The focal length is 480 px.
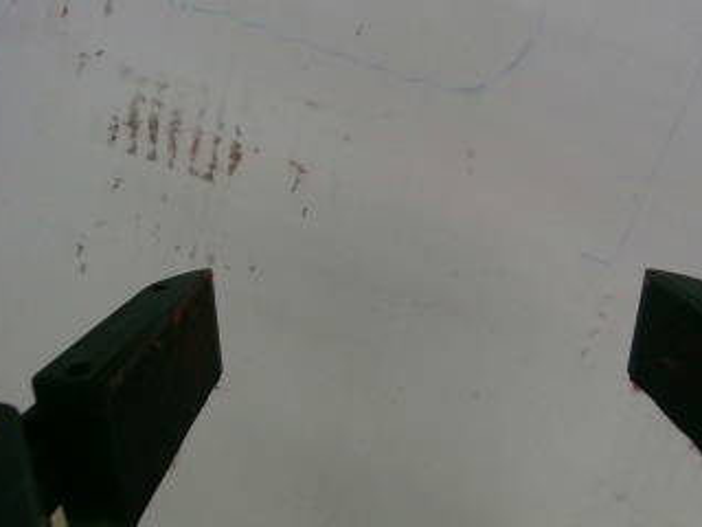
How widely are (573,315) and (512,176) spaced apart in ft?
0.250

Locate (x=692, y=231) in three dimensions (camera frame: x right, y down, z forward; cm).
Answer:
(16.2, -1.5, 21.5)

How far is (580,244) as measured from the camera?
22.6 cm

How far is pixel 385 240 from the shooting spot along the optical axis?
0.797 feet

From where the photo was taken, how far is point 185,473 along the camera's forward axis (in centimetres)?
29.5

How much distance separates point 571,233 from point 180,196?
201 millimetres

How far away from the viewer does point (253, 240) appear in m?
0.256

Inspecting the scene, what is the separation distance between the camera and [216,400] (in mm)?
280

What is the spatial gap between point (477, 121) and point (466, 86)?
0.017 meters

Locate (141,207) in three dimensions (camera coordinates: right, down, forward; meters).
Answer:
(-0.113, -0.030, 0.264)

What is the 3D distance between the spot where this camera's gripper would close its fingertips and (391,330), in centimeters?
14.3

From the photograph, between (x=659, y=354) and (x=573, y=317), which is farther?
(x=573, y=317)

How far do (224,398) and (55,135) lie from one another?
0.561 ft

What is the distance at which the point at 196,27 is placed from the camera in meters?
0.239

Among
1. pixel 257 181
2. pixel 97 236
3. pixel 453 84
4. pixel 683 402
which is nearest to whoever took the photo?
pixel 683 402

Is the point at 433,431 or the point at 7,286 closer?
the point at 433,431

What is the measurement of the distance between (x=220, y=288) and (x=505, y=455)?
18.1 cm

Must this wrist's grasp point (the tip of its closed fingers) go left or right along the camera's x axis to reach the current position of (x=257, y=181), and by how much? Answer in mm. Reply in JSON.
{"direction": "left", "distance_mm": 63}

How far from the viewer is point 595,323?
0.232 metres

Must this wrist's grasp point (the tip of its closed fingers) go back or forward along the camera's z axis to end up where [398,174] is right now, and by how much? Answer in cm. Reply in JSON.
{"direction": "forward", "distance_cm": 12.4}

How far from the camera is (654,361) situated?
8.8cm

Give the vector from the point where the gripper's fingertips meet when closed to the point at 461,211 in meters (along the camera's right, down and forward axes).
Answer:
(0.040, -0.034, 0.121)

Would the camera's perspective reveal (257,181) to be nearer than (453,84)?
No

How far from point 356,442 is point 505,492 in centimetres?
8.8

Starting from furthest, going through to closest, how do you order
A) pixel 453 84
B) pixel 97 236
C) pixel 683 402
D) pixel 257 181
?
pixel 97 236
pixel 257 181
pixel 453 84
pixel 683 402

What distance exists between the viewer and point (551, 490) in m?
0.254

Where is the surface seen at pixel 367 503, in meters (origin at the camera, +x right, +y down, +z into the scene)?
(0.010, 0.140, 0.277)
